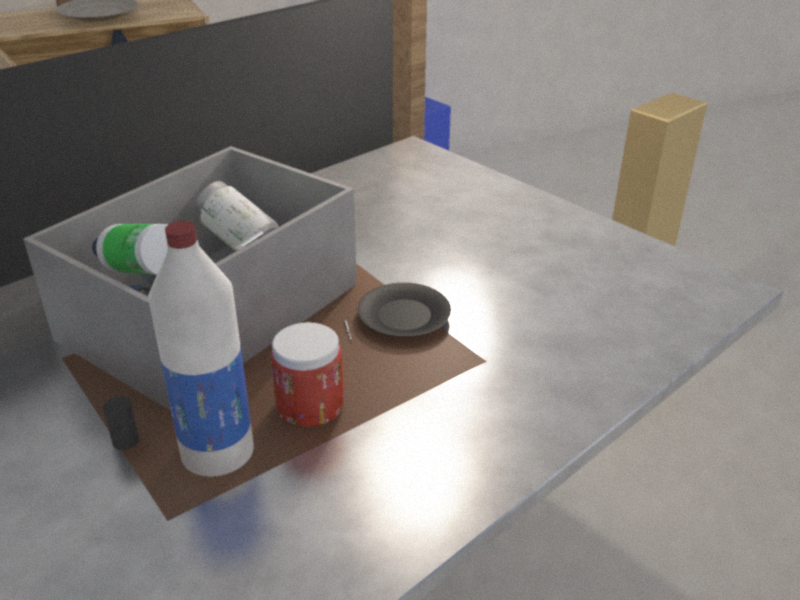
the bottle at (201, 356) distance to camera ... 862 millimetres
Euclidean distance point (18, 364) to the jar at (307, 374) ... 449 millimetres
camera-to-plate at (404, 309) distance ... 1241 millimetres
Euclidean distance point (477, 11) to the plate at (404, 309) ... 2677 millimetres
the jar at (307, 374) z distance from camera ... 979 millimetres
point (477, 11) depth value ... 3567 millimetres
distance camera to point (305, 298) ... 1206 millimetres
